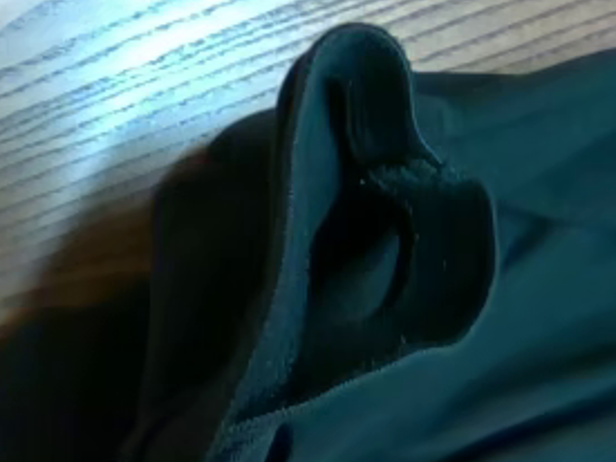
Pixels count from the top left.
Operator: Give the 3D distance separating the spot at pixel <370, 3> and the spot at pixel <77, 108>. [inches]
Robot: About 5.3 in.
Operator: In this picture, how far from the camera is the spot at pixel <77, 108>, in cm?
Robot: Close to 28.8 cm.
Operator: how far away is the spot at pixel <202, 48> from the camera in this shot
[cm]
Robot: Around 30.3 cm.
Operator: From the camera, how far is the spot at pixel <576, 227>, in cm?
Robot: Around 36.7 cm.
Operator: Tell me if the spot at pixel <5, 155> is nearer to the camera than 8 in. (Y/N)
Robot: N
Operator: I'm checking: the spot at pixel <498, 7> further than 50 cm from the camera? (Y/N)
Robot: N
